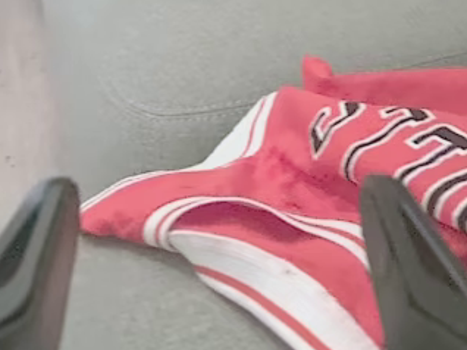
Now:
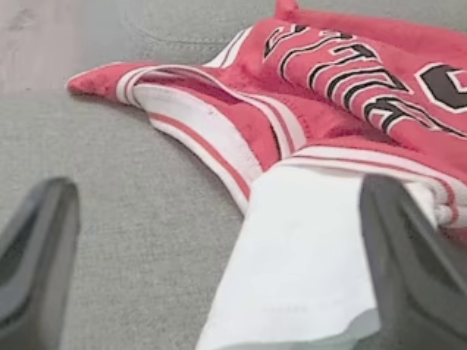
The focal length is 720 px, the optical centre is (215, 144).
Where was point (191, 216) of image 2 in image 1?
out of view
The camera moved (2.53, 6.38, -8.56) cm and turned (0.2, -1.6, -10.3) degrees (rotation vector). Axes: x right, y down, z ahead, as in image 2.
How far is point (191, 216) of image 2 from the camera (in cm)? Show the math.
In image 1: out of view, so can't triangulate
Depth ≈ 29.3 cm
